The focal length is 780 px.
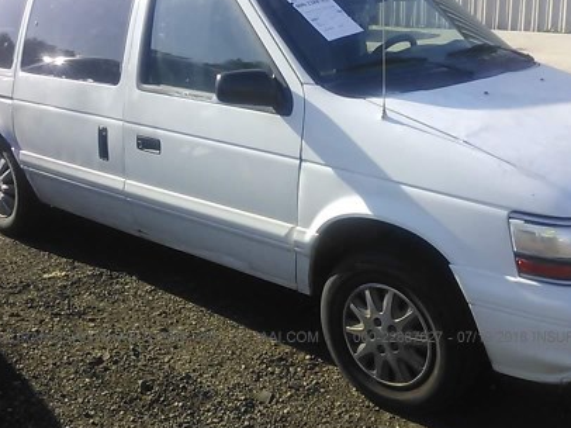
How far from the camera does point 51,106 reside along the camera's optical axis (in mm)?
4645

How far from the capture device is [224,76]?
10.8 feet

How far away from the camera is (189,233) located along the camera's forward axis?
3998 millimetres

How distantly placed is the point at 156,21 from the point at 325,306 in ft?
5.71

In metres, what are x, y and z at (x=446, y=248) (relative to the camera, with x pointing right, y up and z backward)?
(0.61, -0.13, -2.89)

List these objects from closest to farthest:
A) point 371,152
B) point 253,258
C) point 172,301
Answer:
1. point 371,152
2. point 253,258
3. point 172,301

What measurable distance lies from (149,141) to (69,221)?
1872 millimetres

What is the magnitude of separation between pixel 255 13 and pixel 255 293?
66.1 inches

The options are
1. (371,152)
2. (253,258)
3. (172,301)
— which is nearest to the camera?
(371,152)

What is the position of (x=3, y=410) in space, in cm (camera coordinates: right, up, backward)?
(-120, -83, -346)

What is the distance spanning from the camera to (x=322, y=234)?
10.8 feet

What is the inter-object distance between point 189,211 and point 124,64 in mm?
899

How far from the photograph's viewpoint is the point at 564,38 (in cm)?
1231

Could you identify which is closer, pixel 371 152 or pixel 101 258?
pixel 371 152

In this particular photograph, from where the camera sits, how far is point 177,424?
3.32 metres

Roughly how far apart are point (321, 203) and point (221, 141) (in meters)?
0.65

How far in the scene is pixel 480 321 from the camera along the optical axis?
9.42 ft

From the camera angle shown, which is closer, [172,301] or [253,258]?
[253,258]

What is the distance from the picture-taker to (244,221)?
3659 millimetres

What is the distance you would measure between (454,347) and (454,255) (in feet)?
1.24

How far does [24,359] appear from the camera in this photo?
12.7ft

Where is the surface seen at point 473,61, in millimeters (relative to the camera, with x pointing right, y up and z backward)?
(953, 774, -3848)
